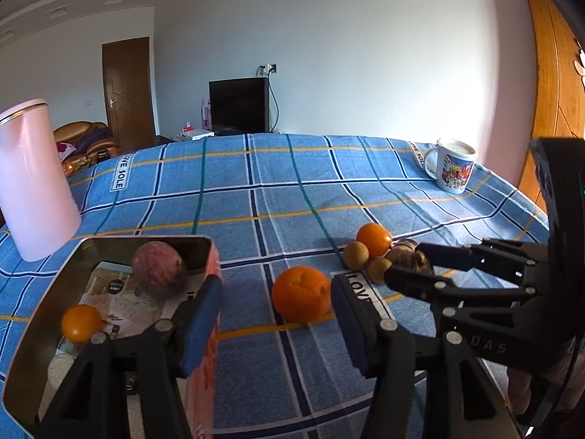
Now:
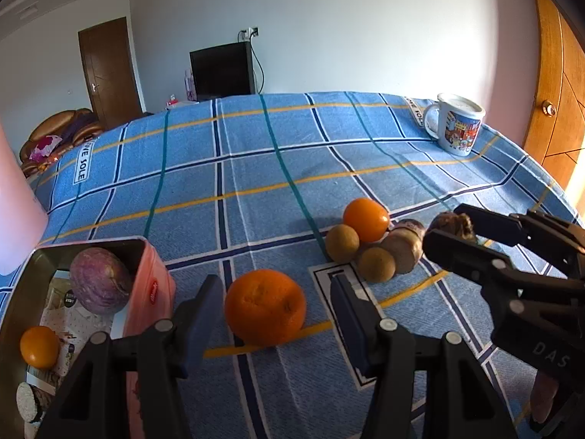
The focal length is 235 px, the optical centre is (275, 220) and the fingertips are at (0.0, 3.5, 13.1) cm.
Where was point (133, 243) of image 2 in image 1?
[197, 242]
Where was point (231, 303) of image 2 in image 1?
[280, 288]
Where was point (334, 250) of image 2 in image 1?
[349, 260]
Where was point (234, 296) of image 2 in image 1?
[282, 283]
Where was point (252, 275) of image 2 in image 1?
[296, 269]
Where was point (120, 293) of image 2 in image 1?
[181, 280]
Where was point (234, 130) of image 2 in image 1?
[264, 163]
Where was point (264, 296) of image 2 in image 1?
[306, 281]
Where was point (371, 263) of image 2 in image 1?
[378, 269]
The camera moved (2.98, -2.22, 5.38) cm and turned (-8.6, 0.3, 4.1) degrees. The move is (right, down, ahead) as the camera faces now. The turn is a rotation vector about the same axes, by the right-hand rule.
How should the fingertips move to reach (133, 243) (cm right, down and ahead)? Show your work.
In image 1: (197, 242)
Lens distortion: too large to triangulate
Depth by eye ≈ 13.8 cm
Right of the camera ≈ -9.6 cm
Down from the camera ≈ 1.6 cm
Offset = (right, down, depth) - fingertips = (-9.6, 1.6, 13.8) - (0.0, 3.5, 13.1) = (-9.6, -1.9, 0.7) cm
Would closing now pinch that exact spot? no
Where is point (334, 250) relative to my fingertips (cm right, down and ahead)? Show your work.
In image 1: (349, 260)
Lens distortion: small
With the camera's turn undone = (349, 260) rotated by (8.6, -0.3, -4.1) degrees = (348, 219)
Disparity in y = 219 - 250 = -31 px
Pixels from centre = 219 - 220 = -1 px
Depth = (focal length · move down - pixels from centre · move ahead) / disparity = (235 · (-2.22) - (-1) · 5.38) / (-31) = (-521.7 - (-5.38)) / (-31) = -516.32 / (-31) = 16.7 cm
Right of the camera = (x - centre x) · depth / focal length = (334 - 275) · 16.7 / 235 = 4.2 cm
Down from the camera = (y - centre y) · depth / focal length = (250 - 220) · 16.7 / 235 = 2.1 cm
Offset = (right, down, depth) - fingertips = (4.2, 2.1, 16.7) - (0.0, 3.5, 13.1) = (4.2, -1.4, 3.6) cm
Would closing now pinch that exact spot? no
